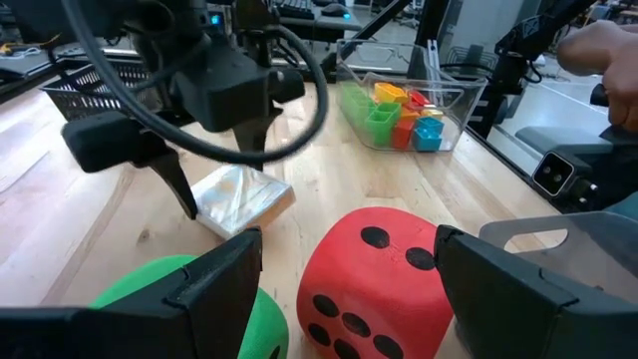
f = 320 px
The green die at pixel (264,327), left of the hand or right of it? left
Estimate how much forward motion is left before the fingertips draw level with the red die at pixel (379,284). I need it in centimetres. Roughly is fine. approx. 4 cm
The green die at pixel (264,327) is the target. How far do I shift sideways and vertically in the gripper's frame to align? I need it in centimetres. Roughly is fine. left: 4 cm, down: 6 cm
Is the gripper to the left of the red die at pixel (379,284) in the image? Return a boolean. true
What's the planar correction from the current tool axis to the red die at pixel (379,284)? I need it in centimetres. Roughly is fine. right: 2 cm, down: 5 cm
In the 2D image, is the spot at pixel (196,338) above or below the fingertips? below
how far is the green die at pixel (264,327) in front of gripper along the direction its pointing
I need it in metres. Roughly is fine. approx. 0.02 m
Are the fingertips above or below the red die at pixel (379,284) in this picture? above
